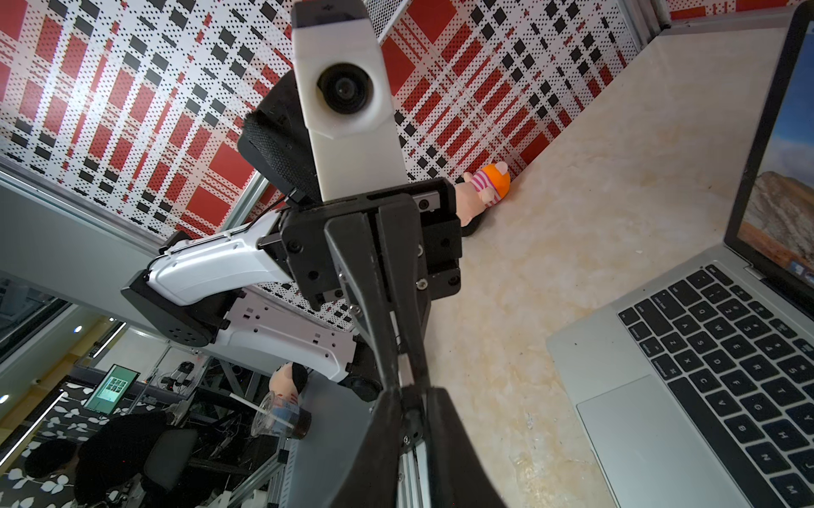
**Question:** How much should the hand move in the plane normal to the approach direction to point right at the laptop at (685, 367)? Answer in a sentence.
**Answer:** To line the gripper up with the laptop at (685, 367) in its own frame, it should move 0.262 m to the right and 0.127 m down.

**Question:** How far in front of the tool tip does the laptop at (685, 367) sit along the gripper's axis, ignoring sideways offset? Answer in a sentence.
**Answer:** Moving straight along its axis, the tool tip reaches the level of the laptop at (685, 367) after 0.136 m.

